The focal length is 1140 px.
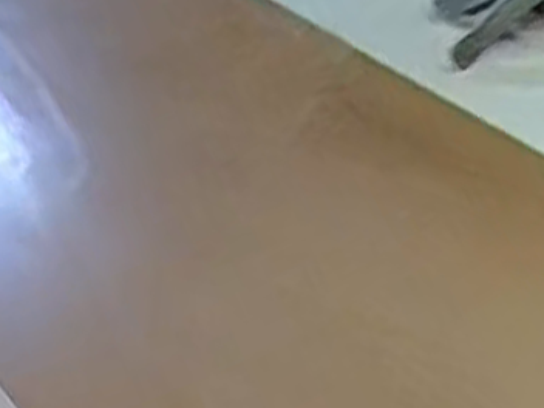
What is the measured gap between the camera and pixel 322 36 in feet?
3.327

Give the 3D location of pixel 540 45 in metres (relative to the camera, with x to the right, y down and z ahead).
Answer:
(0.247, -0.146, 1.034)

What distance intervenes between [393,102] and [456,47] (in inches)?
5.65

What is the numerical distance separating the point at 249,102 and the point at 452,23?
203 millimetres

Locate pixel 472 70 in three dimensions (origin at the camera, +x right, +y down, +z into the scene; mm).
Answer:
(182, -122, 1028)

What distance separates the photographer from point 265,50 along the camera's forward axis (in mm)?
986

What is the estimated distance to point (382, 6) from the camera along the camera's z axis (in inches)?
52.53

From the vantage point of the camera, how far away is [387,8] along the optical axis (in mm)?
1336

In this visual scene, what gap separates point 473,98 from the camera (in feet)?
3.434

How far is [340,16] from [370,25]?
4.2 centimetres

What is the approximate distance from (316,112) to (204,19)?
0.131m

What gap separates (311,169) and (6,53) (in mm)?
355

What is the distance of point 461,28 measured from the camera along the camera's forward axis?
104.3cm

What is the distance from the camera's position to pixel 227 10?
99.5cm

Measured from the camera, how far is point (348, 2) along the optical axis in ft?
4.330

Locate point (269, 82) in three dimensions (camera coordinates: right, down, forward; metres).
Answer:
(-0.002, -0.105, 0.993)

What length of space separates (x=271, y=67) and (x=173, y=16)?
0.098 metres

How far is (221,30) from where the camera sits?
3.246 ft
